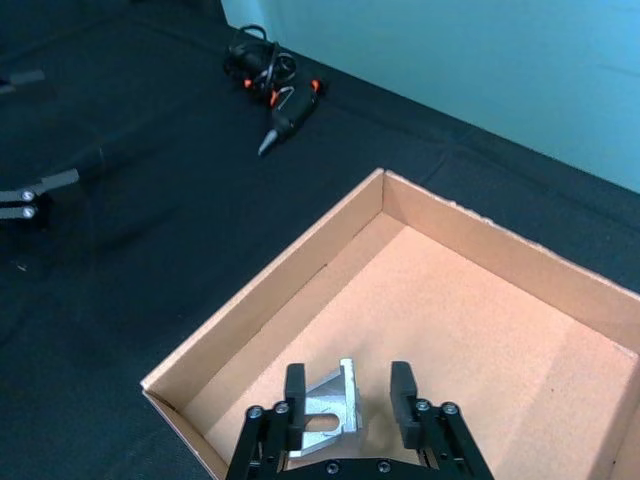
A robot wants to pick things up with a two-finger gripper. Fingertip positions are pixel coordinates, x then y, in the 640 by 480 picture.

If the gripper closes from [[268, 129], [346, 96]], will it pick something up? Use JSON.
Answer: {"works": false, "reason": "slips"}

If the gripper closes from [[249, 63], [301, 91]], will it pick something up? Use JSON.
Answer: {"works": false, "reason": "too_narrow"}

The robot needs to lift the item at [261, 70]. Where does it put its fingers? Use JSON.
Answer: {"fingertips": [[236, 91], [309, 62]]}

